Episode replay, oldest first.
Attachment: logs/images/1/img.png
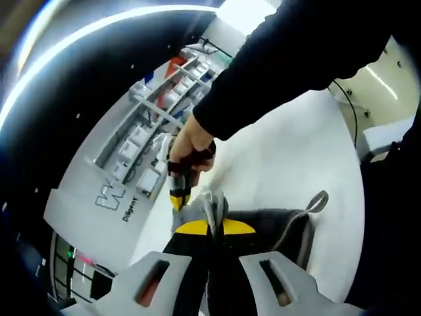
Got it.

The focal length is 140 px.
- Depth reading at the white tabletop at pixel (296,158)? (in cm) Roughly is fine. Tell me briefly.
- Around 18 centimeters.
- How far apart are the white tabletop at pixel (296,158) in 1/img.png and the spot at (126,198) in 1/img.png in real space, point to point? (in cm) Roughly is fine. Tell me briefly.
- My estimate is 280 centimeters.
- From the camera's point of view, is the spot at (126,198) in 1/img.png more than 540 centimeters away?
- Nope.
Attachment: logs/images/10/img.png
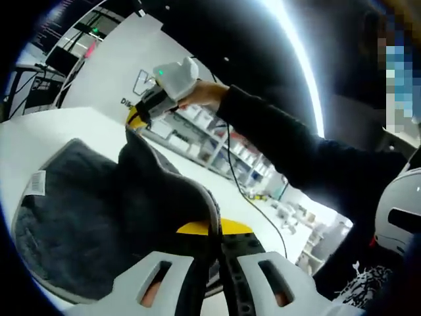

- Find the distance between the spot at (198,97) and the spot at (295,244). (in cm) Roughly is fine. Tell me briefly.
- It comes to 72 centimeters.
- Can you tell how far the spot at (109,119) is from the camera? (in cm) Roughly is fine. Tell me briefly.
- Around 75 centimeters.
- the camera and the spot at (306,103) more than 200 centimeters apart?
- Yep.
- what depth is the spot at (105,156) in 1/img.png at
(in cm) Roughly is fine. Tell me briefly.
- The camera is 197 centimeters from the spot at (105,156) in 1/img.png.
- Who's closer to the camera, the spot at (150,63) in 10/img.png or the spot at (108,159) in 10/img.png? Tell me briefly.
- The spot at (108,159) in 10/img.png, by the look of it.
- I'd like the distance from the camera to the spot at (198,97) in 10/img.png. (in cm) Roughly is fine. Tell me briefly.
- It's 28 centimeters away.
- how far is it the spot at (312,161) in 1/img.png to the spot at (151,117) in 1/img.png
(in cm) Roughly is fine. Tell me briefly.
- Roughly 333 centimeters.
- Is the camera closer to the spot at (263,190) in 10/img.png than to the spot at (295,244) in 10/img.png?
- Nope.
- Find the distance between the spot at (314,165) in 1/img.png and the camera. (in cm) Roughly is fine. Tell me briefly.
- Around 14 centimeters.
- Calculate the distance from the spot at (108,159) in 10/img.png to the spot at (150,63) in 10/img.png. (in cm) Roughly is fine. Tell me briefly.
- About 271 centimeters, straight-line.
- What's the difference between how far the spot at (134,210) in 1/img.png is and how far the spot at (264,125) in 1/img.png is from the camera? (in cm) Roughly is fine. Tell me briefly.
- Depth difference is 193 centimeters.
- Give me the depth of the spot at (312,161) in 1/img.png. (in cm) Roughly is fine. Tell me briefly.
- It's roughly 15 centimeters from the lens.
